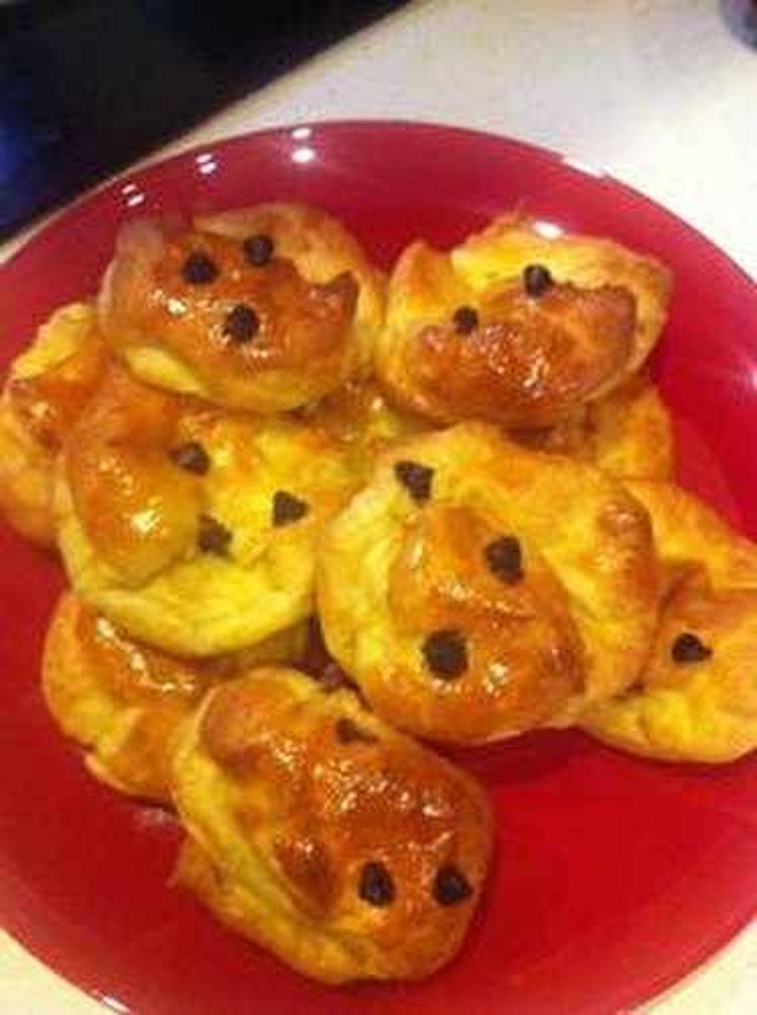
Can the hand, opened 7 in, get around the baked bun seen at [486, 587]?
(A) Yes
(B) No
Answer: (A)
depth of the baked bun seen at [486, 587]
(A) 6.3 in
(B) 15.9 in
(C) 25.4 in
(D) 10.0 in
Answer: (C)
